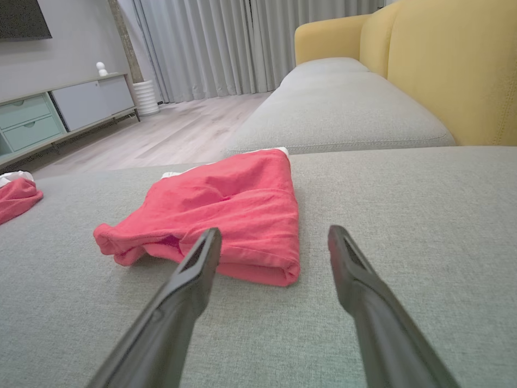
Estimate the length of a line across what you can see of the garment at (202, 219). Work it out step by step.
Physical size ≈ 15.2 cm
Opposite edges: (121, 222), (298, 217)
Size in pixels = √((298 - 121)² + (222 - 217)²) = 177 px
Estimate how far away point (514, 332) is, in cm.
15.9
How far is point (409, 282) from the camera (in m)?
0.198
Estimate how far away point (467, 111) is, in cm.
56.8
